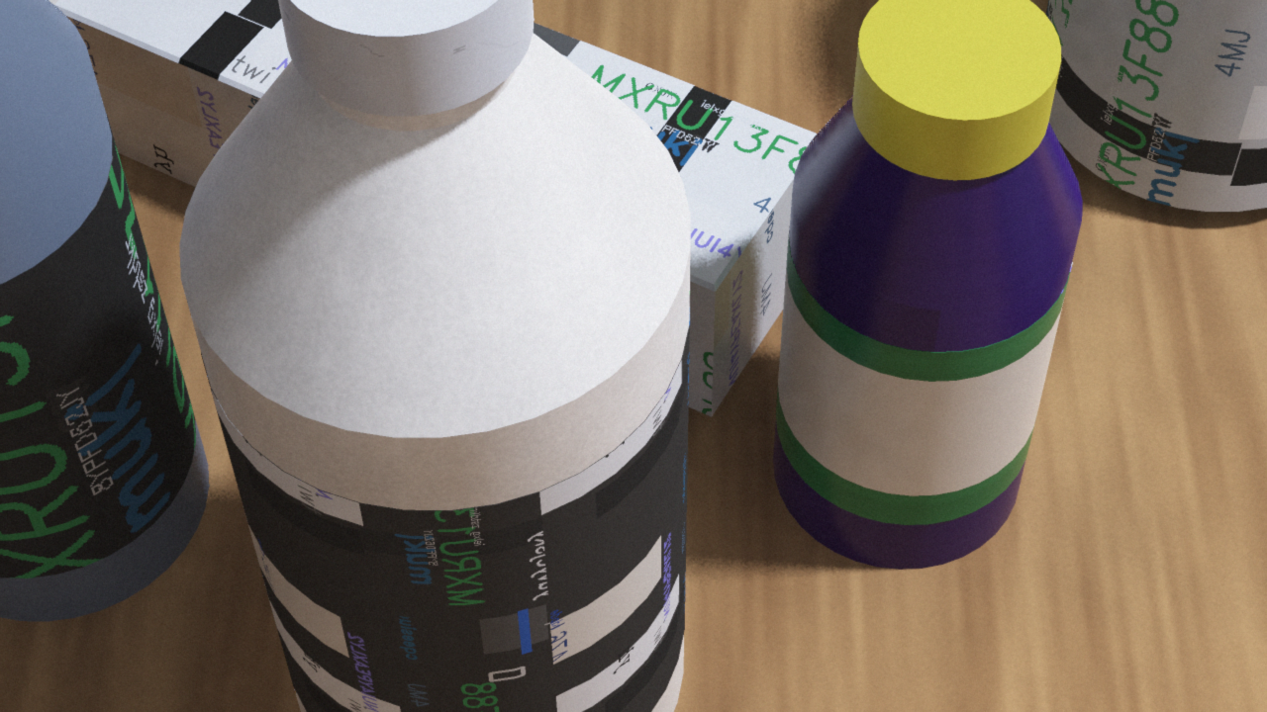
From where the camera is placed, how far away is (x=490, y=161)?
264 millimetres

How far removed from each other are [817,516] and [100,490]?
0.126 meters

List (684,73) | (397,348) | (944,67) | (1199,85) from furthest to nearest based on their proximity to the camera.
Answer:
(684,73)
(1199,85)
(944,67)
(397,348)

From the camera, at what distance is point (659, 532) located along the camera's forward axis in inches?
12.74

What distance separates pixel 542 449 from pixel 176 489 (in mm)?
129

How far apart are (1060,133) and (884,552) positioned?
10.8 cm

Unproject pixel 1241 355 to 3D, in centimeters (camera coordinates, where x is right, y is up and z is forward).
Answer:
(11.9, 0.0, 42.6)

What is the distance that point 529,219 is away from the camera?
26.9 cm

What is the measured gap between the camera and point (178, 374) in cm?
38.4

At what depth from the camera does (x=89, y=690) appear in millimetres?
384

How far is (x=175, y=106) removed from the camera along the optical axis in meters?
0.435

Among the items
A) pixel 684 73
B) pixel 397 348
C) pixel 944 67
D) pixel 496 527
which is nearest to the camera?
pixel 397 348

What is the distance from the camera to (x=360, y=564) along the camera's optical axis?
0.988 ft

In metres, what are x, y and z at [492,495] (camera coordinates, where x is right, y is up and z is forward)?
(-0.018, -0.018, 0.286)

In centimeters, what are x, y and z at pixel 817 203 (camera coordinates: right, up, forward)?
(2.9, 2.4, 34.3)

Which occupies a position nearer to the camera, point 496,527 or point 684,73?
point 496,527

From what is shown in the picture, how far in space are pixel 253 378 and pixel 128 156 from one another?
0.195 m

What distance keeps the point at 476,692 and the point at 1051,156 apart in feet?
0.394

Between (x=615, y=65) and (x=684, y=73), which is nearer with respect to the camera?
(x=615, y=65)

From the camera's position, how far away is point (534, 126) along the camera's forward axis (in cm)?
26.8

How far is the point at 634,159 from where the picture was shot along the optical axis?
0.286 m

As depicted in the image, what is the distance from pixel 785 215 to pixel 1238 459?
97 mm
